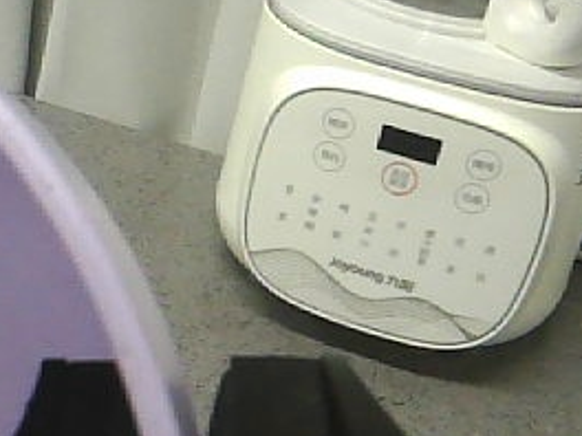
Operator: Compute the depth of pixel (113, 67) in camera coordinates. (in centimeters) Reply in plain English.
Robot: The estimated depth of pixel (113, 67) from the camera is 77.2 centimeters.
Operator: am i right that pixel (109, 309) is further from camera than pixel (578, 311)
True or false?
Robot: false
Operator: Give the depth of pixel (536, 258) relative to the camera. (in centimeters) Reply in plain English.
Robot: The camera's distance to pixel (536, 258) comes out to 55.7 centimeters.
